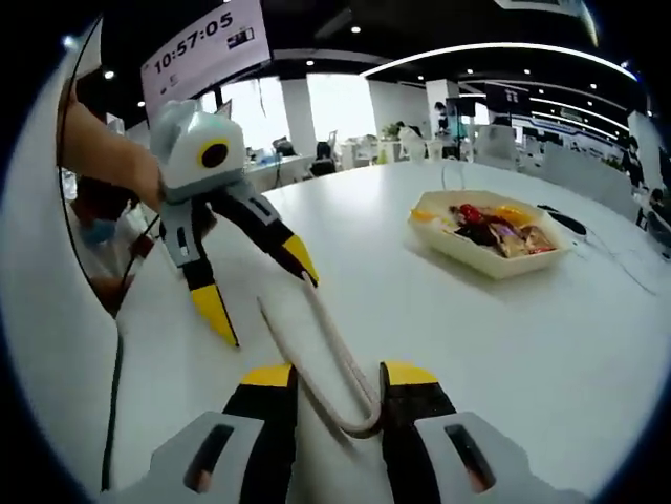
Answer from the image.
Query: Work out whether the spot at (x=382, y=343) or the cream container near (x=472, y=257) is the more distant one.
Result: The cream container near (x=472, y=257).
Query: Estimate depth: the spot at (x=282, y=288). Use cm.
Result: 20.6 centimeters.
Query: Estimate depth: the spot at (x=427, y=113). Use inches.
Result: 206.4 inches.
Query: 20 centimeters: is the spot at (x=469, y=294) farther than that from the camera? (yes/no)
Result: No.
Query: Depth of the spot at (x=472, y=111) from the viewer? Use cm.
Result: 248.2 centimeters.
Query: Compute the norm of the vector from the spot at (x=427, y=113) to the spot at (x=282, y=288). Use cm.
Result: 722.6 centimeters.
